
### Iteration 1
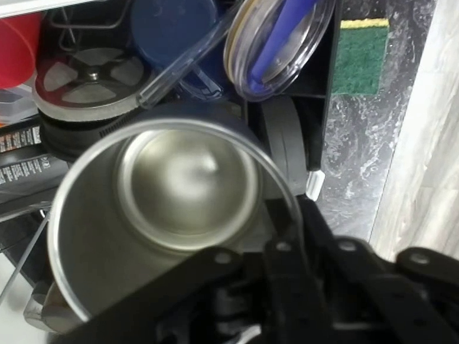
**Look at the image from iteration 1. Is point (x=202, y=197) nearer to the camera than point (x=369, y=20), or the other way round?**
point (x=202, y=197)


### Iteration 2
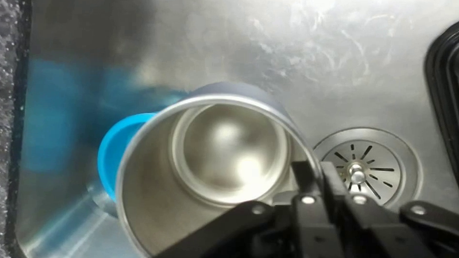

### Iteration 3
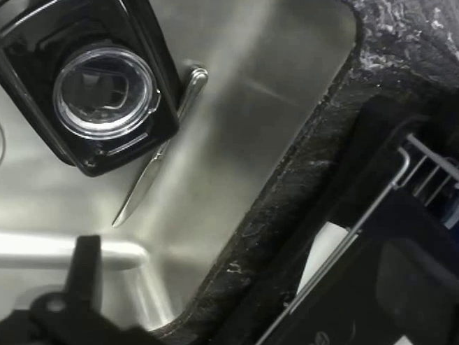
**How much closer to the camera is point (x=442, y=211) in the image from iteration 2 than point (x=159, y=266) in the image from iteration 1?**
8.7 cm

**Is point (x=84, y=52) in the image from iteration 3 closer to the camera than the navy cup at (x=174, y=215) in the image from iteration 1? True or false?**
false

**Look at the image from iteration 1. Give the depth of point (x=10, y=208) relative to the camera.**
42.2 cm

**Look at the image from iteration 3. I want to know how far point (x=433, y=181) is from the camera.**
41.1 cm

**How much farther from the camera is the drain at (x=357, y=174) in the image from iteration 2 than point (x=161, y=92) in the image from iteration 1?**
4.8 cm

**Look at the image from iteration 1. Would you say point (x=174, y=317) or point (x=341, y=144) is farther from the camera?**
point (x=341, y=144)

